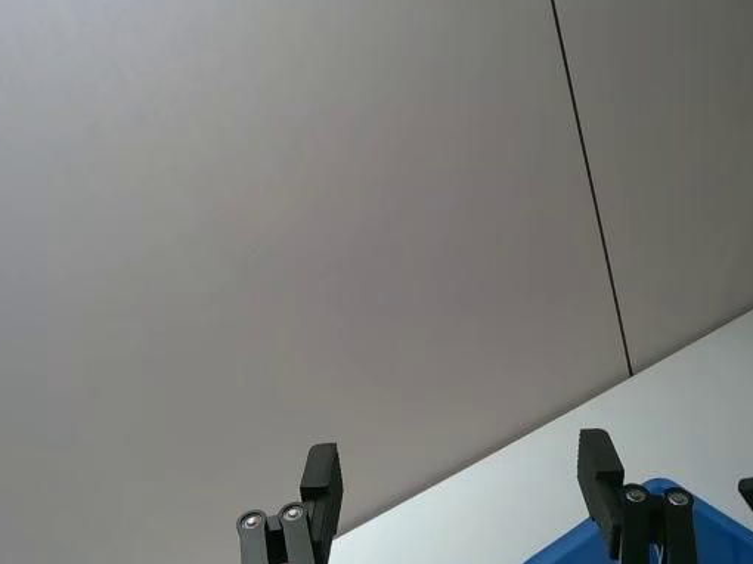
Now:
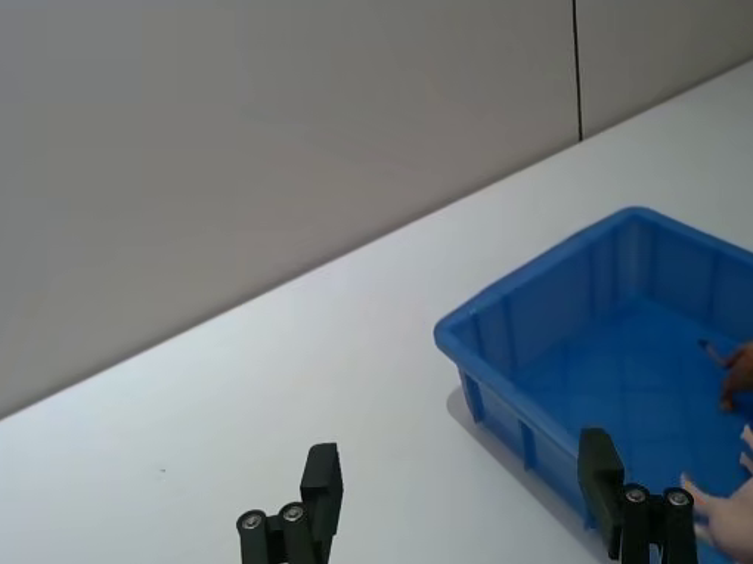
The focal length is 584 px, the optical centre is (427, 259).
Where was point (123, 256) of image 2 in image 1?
[225, 506]
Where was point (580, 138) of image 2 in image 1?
[630, 372]
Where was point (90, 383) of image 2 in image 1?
out of view
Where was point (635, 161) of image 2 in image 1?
[680, 400]
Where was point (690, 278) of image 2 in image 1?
[715, 553]
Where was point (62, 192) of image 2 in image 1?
[184, 457]
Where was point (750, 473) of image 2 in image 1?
out of view
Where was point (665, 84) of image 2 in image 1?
[708, 316]
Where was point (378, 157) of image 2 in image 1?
[440, 407]
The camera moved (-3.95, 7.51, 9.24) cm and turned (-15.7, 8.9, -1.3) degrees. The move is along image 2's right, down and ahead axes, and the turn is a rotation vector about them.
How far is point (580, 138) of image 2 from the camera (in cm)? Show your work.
In image 1: (630, 372)
Lens distortion: small
With the camera's turn undone = (630, 372) rotated by (15.7, -8.9, 1.3) degrees = (529, 212)
Disparity in y = 212 - 138 = 74 px
Pixels from centre = 212 - 259 = -47 px
Depth = (focal length × move down - pixels from centre × move ahead) / disparity = (584 × 7.51 - (-47) × 9.24) / 74 = (4385.84 - (-434.28)) / 74 = 4820.12 / 74 = 65.1 cm
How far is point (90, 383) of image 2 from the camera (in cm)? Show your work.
In image 1: out of view, so can't triangulate
Depth ≈ 44.1 cm
